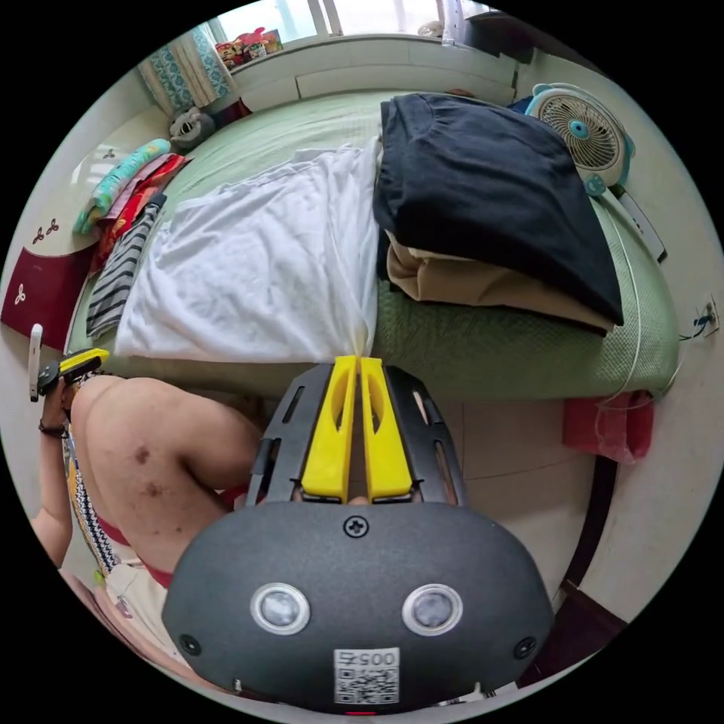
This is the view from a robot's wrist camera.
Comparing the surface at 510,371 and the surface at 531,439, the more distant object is the surface at 531,439.
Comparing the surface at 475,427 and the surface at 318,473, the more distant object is the surface at 475,427.
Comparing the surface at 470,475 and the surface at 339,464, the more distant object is the surface at 470,475.
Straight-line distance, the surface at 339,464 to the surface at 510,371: 0.246 meters.
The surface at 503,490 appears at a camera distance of 0.601 meters.
